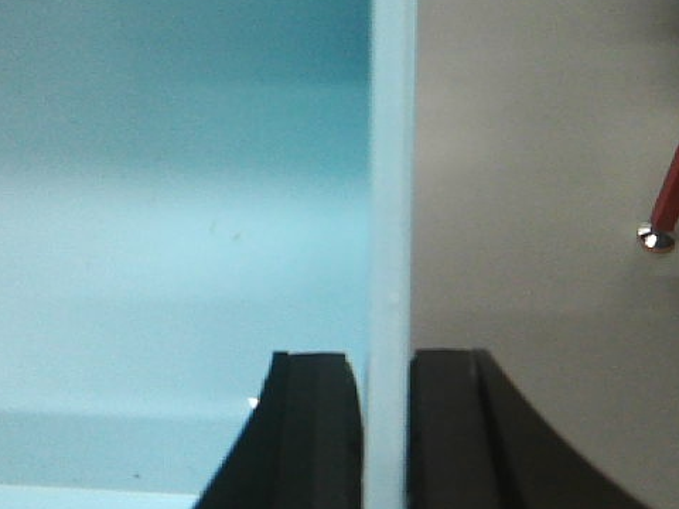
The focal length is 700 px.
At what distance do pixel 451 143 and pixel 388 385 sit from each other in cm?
163.7

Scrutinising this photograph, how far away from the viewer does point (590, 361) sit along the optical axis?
132.6 centimetres

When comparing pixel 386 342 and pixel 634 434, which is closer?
pixel 386 342

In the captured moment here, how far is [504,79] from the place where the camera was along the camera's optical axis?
1.805 m

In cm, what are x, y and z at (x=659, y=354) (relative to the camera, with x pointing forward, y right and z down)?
(131.2, 60.3, 18.8)

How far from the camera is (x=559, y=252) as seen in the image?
1473 millimetres

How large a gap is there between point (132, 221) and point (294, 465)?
0.520 ft

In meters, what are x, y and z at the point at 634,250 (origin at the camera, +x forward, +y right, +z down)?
(1.451, 0.620, -0.007)

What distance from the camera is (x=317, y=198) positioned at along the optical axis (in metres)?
0.239

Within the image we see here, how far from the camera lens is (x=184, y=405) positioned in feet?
0.793

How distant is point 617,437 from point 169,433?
116.5cm

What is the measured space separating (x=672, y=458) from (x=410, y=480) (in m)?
1.296

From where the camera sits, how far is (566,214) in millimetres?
1531

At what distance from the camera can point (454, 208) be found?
157.4 centimetres

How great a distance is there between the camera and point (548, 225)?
1518 millimetres

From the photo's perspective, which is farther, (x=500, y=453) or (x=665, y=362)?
(x=665, y=362)

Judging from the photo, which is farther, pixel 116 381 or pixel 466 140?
pixel 466 140

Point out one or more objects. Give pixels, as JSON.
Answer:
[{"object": "pale bin", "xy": [137, 103]}]
